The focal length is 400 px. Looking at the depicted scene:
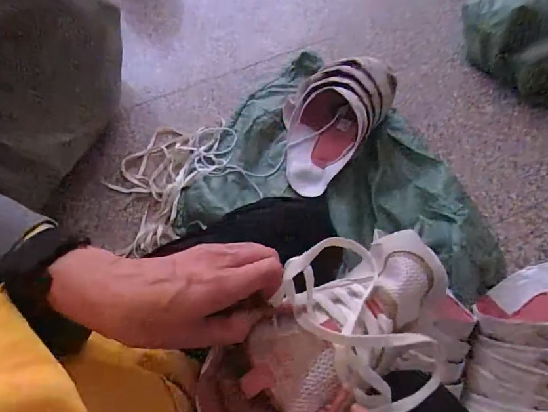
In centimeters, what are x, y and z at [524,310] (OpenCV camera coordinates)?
(39.5, 16.5, 62.7)

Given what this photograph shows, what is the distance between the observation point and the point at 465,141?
79.0cm

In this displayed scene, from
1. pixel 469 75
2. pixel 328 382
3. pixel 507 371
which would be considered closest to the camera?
pixel 328 382

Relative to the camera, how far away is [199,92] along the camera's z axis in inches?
33.06

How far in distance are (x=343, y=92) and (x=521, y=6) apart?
377 millimetres

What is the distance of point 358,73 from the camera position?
0.74 m

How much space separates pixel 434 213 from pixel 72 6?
67.4 centimetres

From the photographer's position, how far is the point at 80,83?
718 millimetres

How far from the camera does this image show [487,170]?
76.0 centimetres

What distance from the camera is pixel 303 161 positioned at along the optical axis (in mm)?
756

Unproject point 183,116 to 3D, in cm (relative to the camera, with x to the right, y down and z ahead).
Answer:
(-18.9, -18.6, 83.0)

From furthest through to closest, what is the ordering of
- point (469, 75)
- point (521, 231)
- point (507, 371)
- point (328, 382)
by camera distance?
1. point (469, 75)
2. point (521, 231)
3. point (507, 371)
4. point (328, 382)

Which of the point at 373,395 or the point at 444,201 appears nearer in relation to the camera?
the point at 373,395

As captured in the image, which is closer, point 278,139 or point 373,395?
point 373,395

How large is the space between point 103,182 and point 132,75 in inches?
9.96

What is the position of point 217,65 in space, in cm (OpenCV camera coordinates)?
(-12.3, -30.8, 87.6)

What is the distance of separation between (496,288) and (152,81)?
30.42 inches

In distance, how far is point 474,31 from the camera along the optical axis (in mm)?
780

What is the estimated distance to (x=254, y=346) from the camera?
0.933 ft

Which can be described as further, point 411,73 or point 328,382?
point 411,73

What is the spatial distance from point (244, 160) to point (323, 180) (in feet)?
0.53

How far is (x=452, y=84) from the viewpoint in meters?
0.81

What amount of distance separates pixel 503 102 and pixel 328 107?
1.169ft
